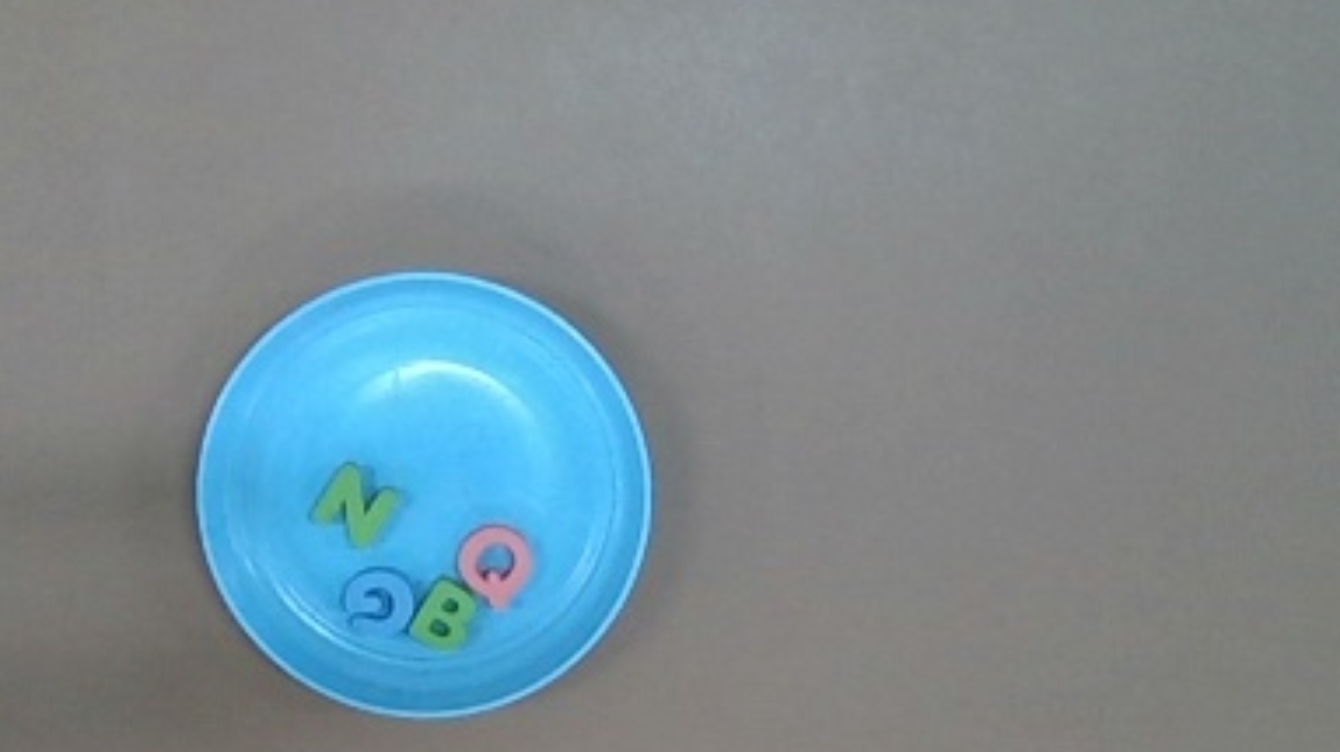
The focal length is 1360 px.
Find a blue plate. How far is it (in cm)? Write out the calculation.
Pixel: (418, 372)
Edges: (265, 337), (584, 656)
Size in the image = sqrt((584 - 265)^2 + (656 - 337)^2) = 451 px
Physical size ≈ 19.8 cm
Distance = focal length * physical size / size in the image = 1360 * 19.8 / 451 = 59.7 cm
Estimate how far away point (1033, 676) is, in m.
0.630
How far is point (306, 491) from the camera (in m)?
0.611
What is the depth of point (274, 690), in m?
0.636
